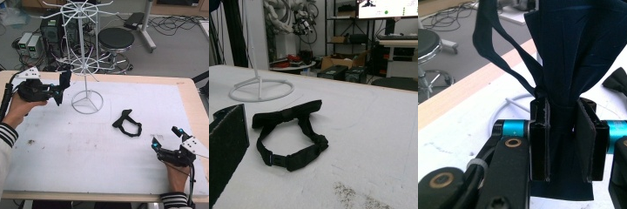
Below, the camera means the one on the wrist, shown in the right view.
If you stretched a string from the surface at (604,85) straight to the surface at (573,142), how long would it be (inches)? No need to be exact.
11in.
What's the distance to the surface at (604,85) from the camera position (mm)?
342mm.
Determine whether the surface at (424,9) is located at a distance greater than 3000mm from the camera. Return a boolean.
False
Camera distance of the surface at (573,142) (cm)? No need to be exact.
10cm.
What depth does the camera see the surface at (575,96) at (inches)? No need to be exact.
4in.
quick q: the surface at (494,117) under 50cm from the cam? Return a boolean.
True
